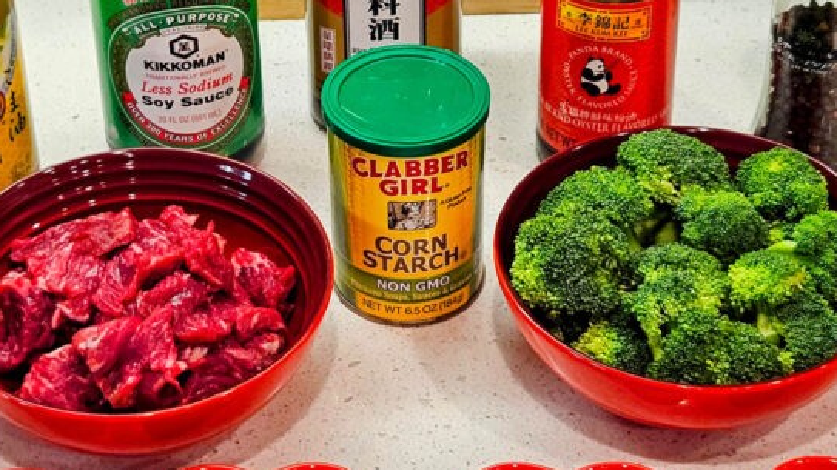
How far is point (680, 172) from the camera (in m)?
1.02
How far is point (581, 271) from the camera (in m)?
0.96
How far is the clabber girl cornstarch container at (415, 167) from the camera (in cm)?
101.0
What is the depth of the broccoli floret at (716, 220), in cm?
97.6
